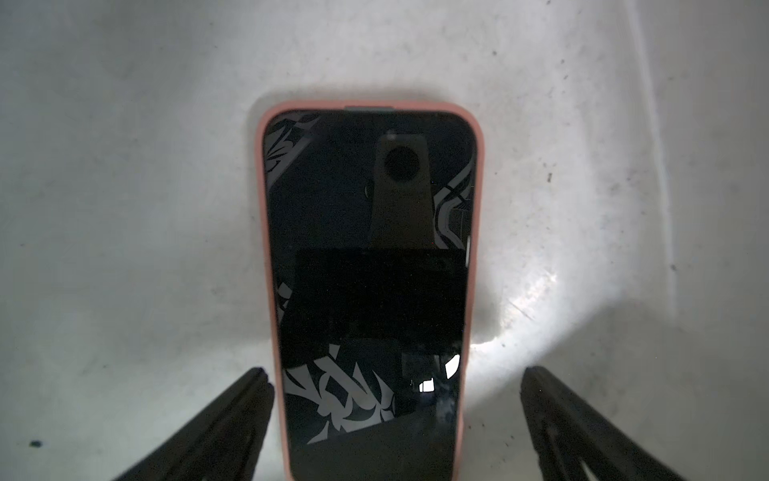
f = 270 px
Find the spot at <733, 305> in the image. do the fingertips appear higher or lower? The fingertips are lower in the image.
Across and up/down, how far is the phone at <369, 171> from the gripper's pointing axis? You'd move 0.7 centimeters left and 6.5 centimeters up.
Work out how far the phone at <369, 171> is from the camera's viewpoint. The phone at <369, 171> sits about 8.7 centimeters away.
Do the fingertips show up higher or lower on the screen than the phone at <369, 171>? The fingertips are lower in the photo.
